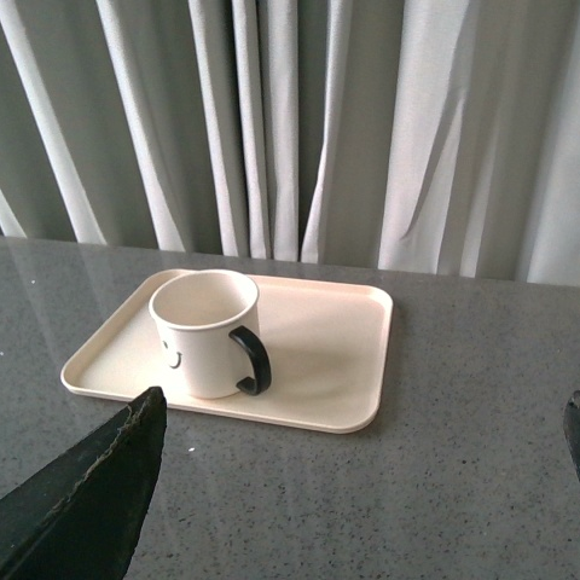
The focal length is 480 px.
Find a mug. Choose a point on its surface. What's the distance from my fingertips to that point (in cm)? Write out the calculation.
Where the fingertips would meet: pixel (364, 403), depth ≈ 10.0 cm
Mug: pixel (203, 313), depth ≈ 47.1 cm
Ahead = object depth − fingertip depth = 47.1 − 10.0 = 37.1 cm
Right of the fingertips ≈ -12.8 cm
Down from the fingertips ≈ -0.5 cm
Total distance = √(ahead² + right² + down²) = √(37.1² + (-12.8)² + (-0.5)²) = 39.2 cm
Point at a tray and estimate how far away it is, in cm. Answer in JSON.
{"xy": [324, 331], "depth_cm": 52.6}
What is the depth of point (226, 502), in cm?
35.4
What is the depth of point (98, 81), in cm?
60.6
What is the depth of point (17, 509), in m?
0.07
